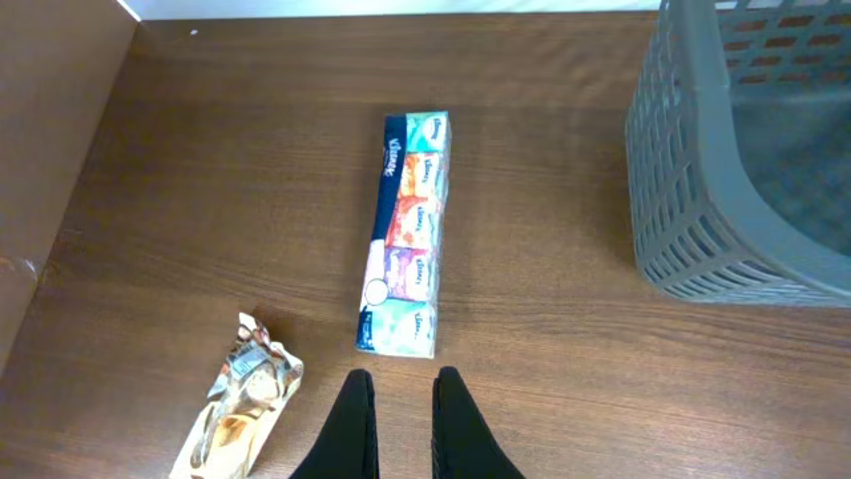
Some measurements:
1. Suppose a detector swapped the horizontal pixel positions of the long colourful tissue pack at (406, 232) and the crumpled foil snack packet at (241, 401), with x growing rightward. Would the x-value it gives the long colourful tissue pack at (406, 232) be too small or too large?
too small
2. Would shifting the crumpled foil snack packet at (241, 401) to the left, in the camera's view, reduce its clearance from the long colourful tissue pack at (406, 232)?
no
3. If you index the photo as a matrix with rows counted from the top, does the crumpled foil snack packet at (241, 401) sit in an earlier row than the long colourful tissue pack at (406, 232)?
no
